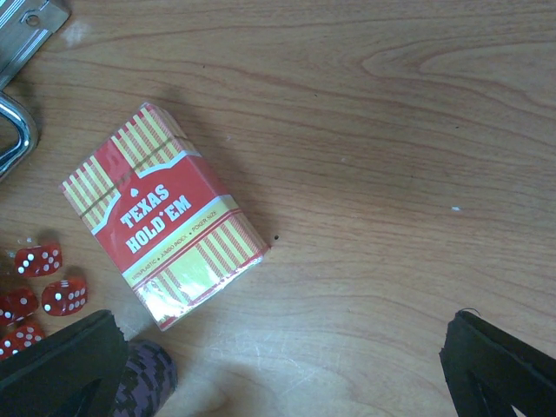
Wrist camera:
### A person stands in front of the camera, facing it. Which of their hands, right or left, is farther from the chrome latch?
Left

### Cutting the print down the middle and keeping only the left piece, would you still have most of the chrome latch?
Yes

